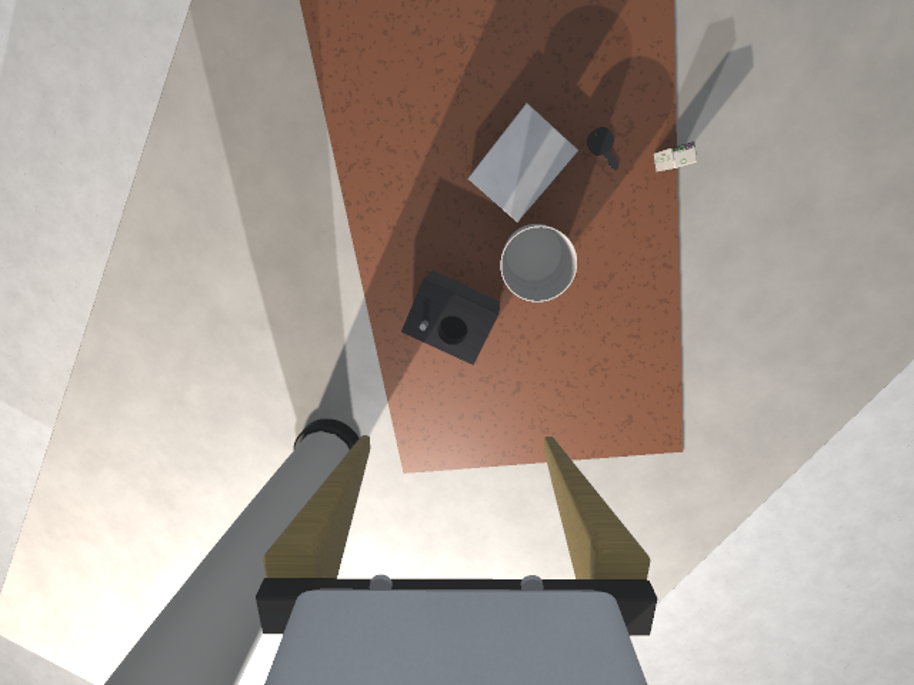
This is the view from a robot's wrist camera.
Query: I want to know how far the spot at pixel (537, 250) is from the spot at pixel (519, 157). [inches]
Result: 4.0
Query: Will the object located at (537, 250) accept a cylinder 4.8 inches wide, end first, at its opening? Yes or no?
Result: no
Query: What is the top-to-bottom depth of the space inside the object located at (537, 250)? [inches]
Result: 3.7
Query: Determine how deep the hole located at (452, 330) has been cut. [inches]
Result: 0.9
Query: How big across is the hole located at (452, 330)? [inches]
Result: 1.3
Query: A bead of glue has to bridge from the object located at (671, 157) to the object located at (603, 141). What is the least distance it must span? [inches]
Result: 1.4
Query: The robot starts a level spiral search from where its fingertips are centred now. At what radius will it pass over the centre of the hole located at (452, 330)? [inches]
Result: 2.4
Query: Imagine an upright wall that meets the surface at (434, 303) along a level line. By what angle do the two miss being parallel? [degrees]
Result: 90
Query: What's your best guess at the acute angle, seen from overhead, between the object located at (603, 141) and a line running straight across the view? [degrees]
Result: 56
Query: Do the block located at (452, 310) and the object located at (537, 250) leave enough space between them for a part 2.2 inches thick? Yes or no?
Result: no
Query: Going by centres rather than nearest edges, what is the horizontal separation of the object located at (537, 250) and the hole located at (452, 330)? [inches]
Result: 4.5
